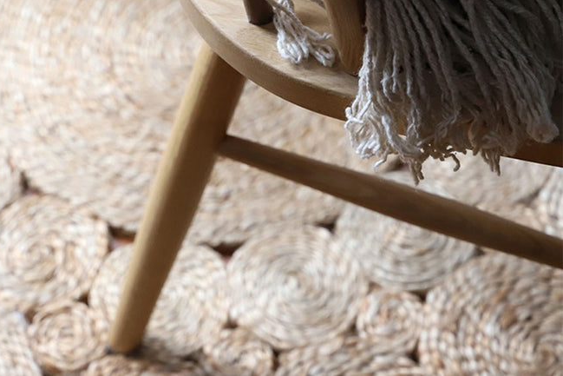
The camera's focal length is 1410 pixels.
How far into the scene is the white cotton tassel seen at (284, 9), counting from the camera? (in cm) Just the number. 119.5
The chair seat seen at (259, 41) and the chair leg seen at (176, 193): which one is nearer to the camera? chair seat
